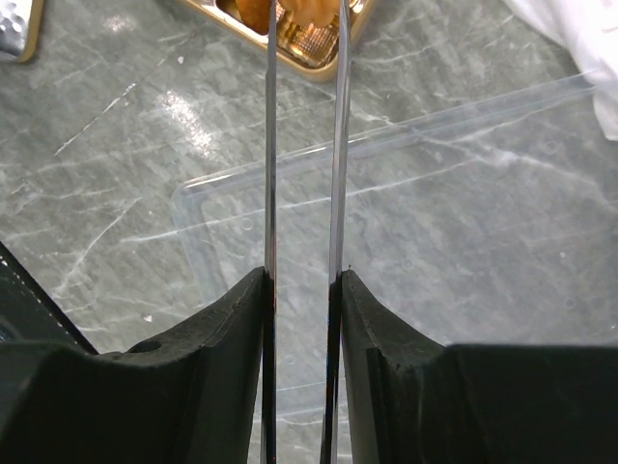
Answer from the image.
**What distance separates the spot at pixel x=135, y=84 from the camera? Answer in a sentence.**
Measured from the camera, the spot at pixel x=135, y=84 is 0.322 metres away.

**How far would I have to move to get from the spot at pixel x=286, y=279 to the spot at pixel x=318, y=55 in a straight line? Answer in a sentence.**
In the real scene, the spot at pixel x=286, y=279 and the spot at pixel x=318, y=55 are separated by 0.195 metres, point to point.

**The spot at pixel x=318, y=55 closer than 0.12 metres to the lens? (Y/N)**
N

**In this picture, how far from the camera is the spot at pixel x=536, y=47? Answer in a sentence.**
The z-distance from the camera to the spot at pixel x=536, y=47 is 0.293 metres.

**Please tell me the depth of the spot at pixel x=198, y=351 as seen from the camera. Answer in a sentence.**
The distance from the camera to the spot at pixel x=198, y=351 is 0.069 metres.

